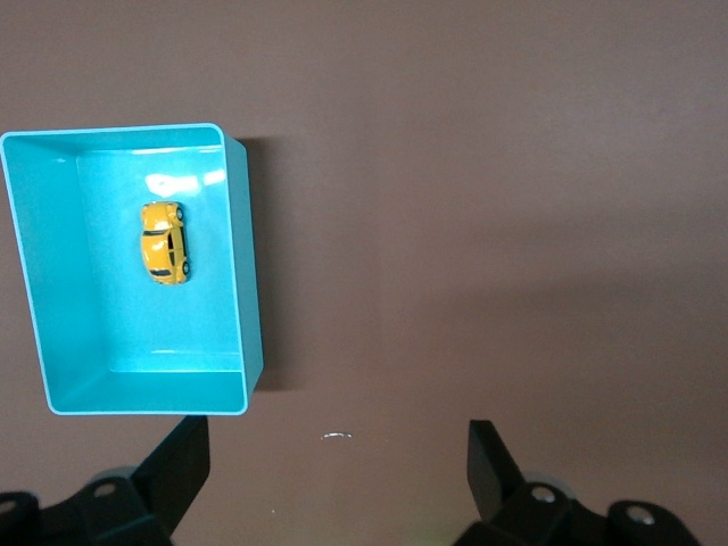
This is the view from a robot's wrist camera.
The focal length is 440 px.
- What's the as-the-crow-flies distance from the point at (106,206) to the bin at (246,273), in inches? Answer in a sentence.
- The point at (106,206) and the bin at (246,273) are 8.5 inches apart.
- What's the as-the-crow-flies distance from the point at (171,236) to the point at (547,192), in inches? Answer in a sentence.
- The point at (171,236) and the point at (547,192) are 18.3 inches apart.
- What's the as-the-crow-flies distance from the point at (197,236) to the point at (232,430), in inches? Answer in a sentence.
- The point at (197,236) and the point at (232,430) are 10.9 inches apart.
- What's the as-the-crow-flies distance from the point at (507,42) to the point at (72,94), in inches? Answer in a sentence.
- The point at (507,42) and the point at (72,94) are 20.9 inches apart.
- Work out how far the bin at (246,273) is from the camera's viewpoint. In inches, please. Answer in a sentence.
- The range from the camera to the bin at (246,273) is 20.8 inches.
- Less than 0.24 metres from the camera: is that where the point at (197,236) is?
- No
